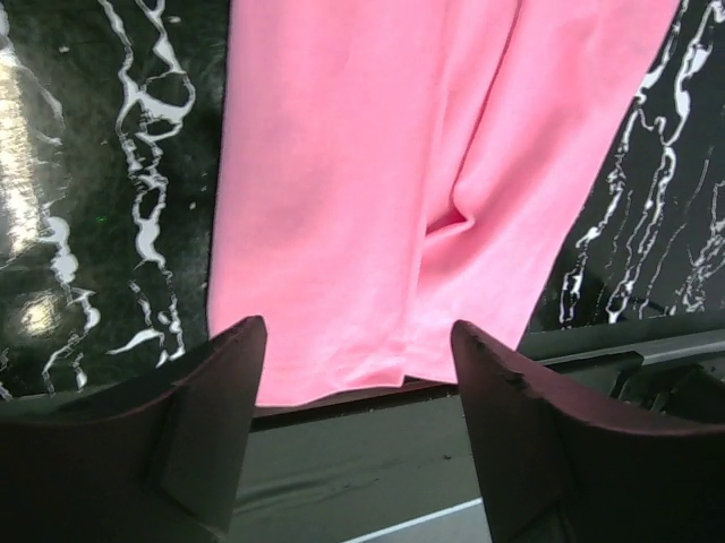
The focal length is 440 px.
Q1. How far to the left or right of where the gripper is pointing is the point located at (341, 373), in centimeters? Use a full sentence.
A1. I need to move sideways to line up with the point located at (341, 373), and the move is 1.1 cm left.

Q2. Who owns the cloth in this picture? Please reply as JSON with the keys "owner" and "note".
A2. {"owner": null, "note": "The photo can't show who owns the cloth."}

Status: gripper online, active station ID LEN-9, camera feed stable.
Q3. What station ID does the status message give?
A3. Station ID LEN-9

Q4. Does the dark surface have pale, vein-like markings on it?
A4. Yes, white veins.

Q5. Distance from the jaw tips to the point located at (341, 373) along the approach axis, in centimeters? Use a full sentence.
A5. The gripper's remaining advance to be level with the point located at (341, 373) is 3.3 cm.

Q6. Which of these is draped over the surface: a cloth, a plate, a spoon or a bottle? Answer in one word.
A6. Cloth

